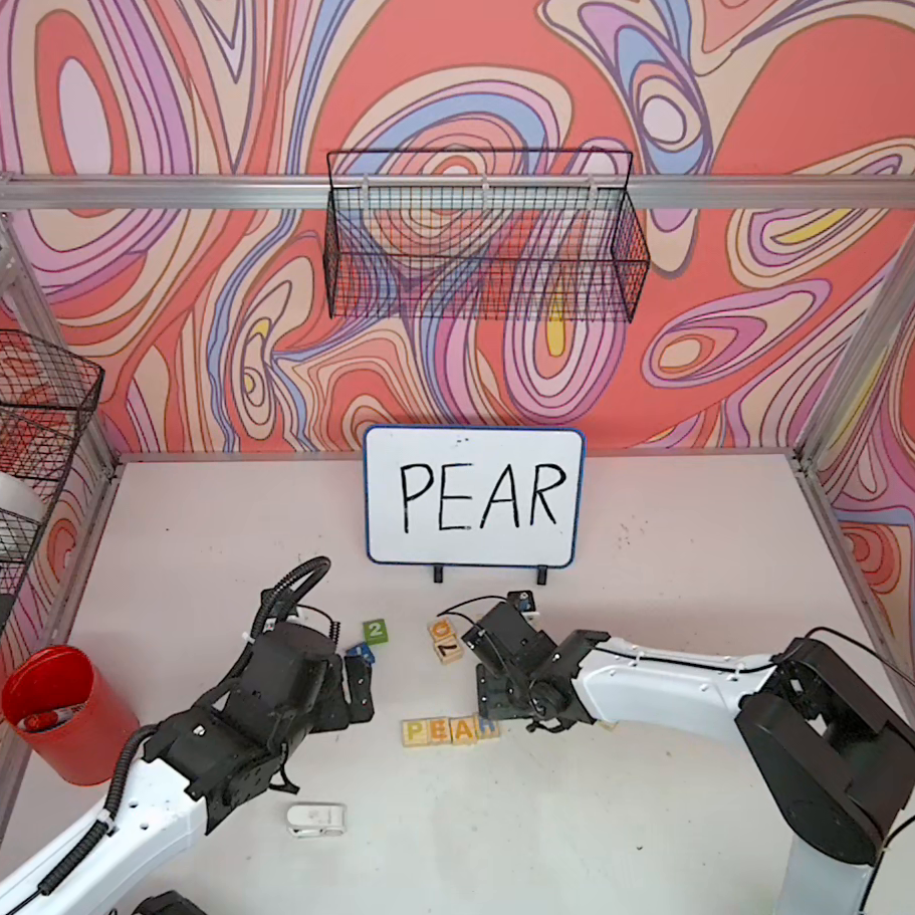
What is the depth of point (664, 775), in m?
0.90
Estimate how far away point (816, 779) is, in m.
0.48
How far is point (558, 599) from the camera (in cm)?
105.4
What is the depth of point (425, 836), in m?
0.85
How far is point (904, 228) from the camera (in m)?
0.96
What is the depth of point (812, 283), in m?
1.03
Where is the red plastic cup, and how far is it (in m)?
(66, 713), 0.847 m
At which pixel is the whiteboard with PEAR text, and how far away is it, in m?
(437, 495), 1.019 m
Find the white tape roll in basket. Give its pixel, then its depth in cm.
(6, 515), 71.5 cm
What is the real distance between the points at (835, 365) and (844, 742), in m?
0.82
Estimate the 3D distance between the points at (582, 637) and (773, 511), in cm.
61.6
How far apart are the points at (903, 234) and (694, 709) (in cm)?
79.4
